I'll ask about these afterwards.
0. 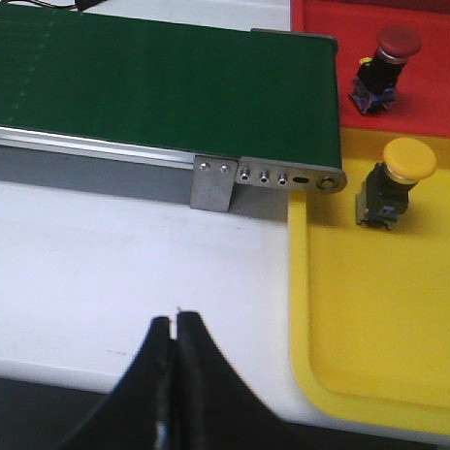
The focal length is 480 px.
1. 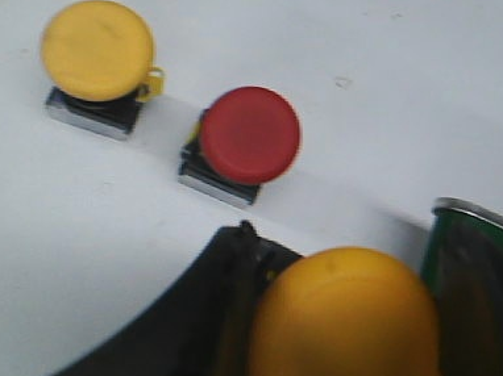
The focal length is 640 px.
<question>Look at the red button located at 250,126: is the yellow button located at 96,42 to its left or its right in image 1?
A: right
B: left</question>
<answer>B: left</answer>
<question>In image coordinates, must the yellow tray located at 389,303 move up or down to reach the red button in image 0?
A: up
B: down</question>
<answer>A: up</answer>
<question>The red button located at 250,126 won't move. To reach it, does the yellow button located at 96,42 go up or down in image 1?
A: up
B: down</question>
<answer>B: down</answer>
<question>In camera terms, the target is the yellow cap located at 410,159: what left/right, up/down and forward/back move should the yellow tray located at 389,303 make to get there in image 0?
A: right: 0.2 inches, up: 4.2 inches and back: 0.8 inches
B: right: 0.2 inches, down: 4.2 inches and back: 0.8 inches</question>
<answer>A: right: 0.2 inches, up: 4.2 inches and back: 0.8 inches</answer>
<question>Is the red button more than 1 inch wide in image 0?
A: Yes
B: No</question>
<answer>A: Yes</answer>
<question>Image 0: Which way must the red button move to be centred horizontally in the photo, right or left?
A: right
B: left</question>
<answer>B: left</answer>
